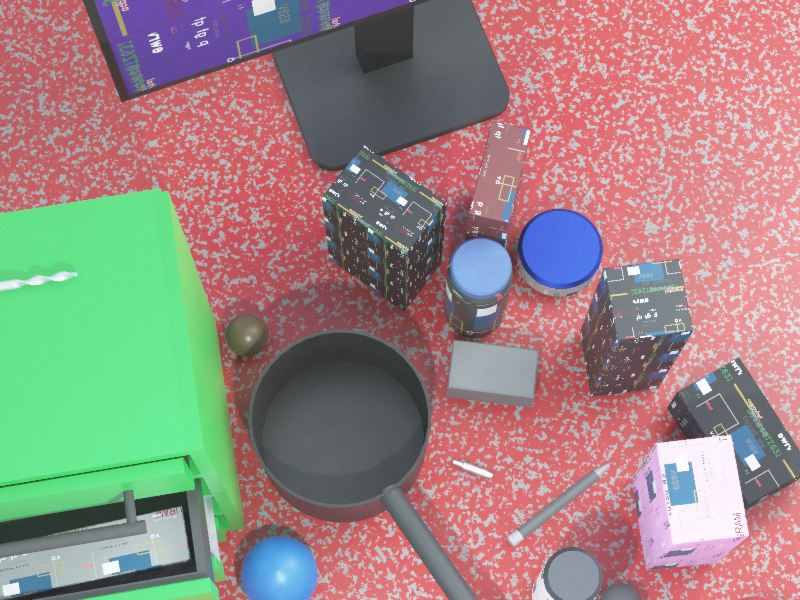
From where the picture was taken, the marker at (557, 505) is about one hundred fifty-nine centimetres away.
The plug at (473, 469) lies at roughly one hundred sixty-one centimetres from the camera.
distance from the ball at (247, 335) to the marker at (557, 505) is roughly thirty-four centimetres
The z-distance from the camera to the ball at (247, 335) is one hundred sixty-one centimetres.
